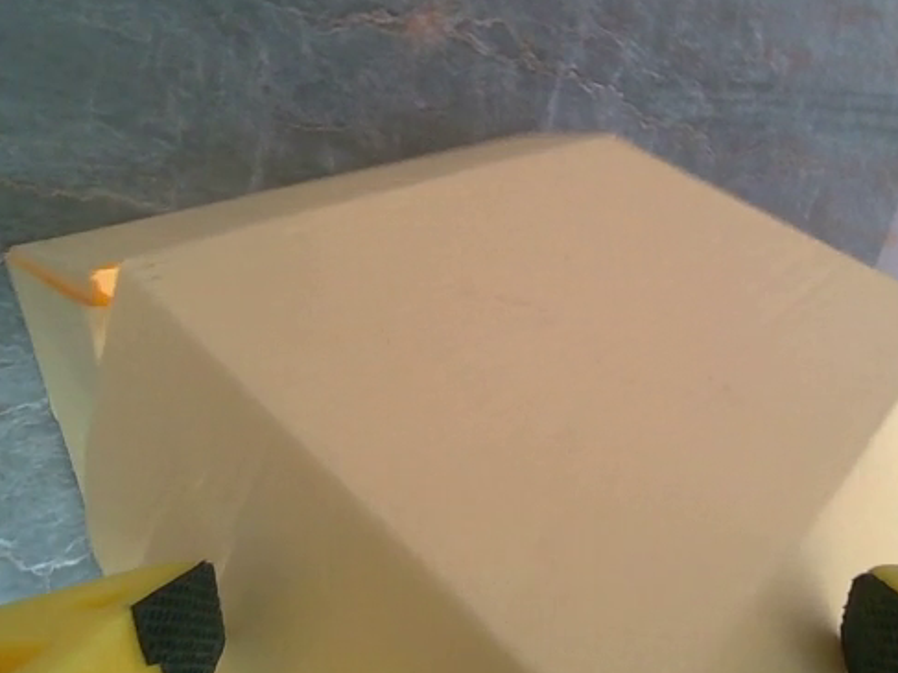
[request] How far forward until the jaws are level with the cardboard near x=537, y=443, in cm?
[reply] 1.5
